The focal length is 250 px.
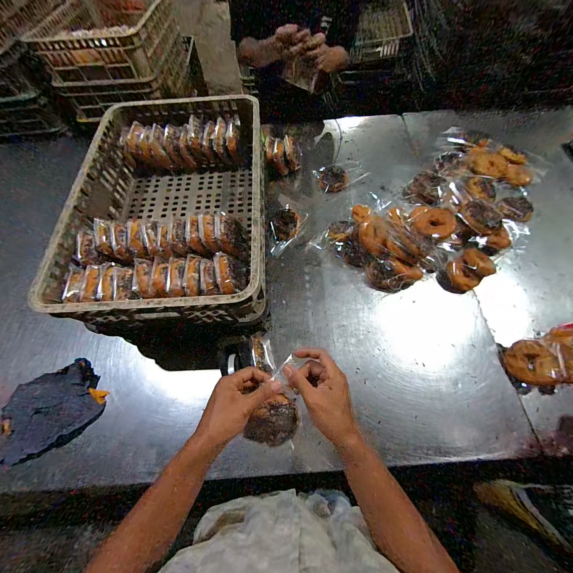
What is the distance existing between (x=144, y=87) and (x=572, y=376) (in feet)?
5.478

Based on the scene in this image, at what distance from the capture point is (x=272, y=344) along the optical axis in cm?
66.1

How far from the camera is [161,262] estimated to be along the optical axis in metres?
0.525

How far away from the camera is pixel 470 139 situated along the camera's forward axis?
876mm

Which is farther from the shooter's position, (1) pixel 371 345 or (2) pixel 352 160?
(2) pixel 352 160

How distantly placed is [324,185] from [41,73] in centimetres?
135.7

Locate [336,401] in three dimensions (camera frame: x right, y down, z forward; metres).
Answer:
(0.071, 0.165, 0.355)

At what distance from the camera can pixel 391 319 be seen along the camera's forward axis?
677 mm

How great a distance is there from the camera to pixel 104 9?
1.329 metres

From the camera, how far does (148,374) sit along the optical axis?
25.40 inches

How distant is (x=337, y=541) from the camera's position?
1.143 feet

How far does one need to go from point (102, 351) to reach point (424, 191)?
1058 mm

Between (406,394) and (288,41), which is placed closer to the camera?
(406,394)

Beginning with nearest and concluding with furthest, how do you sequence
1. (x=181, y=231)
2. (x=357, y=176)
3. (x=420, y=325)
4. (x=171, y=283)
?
(x=171, y=283) < (x=181, y=231) < (x=420, y=325) < (x=357, y=176)

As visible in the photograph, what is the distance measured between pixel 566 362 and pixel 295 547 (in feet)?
2.266

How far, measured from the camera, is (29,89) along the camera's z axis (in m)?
1.077

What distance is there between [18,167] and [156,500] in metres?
1.482

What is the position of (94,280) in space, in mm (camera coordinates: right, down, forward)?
(-384, -12, 496)

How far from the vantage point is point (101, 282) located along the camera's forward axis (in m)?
0.496

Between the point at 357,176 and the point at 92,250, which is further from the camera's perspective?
the point at 357,176

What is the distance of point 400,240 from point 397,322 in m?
0.220

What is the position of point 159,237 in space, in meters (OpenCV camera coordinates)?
(-0.280, -0.107, 0.545)

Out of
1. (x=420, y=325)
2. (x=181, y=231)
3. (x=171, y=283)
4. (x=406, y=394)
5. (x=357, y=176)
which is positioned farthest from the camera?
(x=357, y=176)
